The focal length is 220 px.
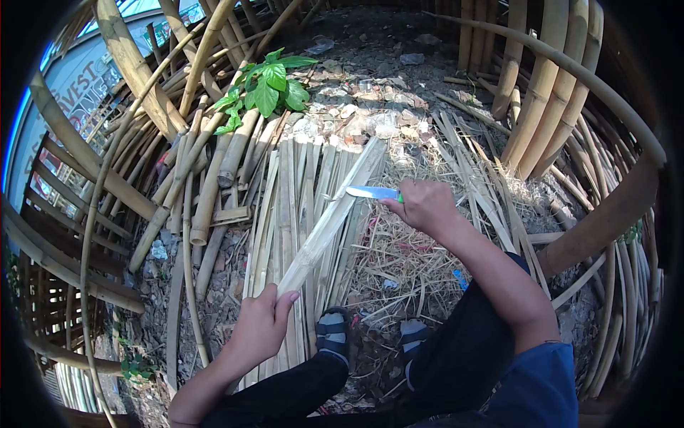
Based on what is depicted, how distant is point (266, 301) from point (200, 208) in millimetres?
628

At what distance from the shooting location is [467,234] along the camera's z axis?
0.301 m

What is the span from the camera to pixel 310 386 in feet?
1.207

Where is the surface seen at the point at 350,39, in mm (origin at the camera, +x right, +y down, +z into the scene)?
(116, -1682, 1541)

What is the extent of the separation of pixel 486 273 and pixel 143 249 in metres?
1.398

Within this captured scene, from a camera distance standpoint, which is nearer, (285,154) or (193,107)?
(285,154)

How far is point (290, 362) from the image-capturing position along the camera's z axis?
0.525 m

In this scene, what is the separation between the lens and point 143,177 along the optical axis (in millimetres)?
1024

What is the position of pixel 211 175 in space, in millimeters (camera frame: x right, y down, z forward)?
(-525, -181, 784)

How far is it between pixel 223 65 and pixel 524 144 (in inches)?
84.95

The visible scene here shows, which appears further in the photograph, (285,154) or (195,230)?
(285,154)

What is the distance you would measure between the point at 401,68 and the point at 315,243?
4.790 feet

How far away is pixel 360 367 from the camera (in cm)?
56.8

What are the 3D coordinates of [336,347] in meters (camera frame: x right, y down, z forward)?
(-0.006, 0.352, 0.530)

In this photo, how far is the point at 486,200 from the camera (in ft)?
2.086

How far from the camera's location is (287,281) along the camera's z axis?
29.4 centimetres

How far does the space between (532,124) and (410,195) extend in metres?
0.665

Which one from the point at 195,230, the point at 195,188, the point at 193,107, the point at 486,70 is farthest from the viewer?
the point at 193,107

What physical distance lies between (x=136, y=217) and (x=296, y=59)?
135.5 centimetres

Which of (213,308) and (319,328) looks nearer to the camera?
(319,328)

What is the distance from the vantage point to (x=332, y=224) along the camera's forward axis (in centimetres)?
31.8

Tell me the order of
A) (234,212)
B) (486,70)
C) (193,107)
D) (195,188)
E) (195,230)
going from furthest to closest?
(193,107) > (486,70) > (195,188) > (234,212) > (195,230)

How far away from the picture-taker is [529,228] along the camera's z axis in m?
0.601
